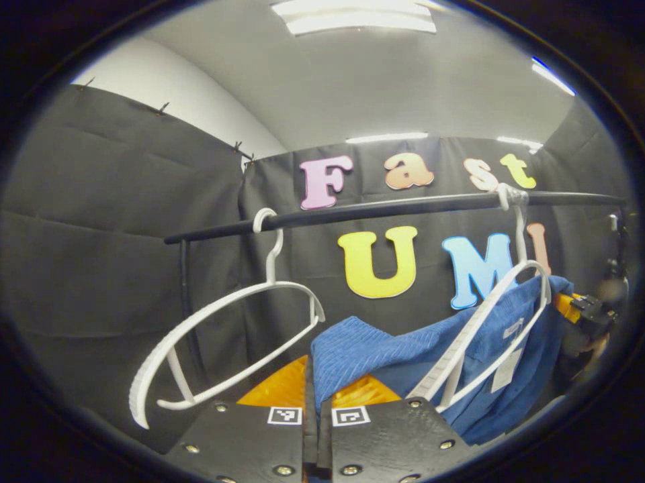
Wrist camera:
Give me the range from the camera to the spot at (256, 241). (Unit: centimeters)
The spot at (256, 241) sits about 104.5 centimeters away.
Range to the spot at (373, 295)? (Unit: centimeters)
Its depth is about 82.5 centimeters.
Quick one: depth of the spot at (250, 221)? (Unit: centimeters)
It's roughly 24.8 centimeters from the lens.
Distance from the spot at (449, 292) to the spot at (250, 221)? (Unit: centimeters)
Around 80.7 centimeters, point to point.
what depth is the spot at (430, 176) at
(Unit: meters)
I'd estimate 0.927 meters.
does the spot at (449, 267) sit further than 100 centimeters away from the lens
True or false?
false
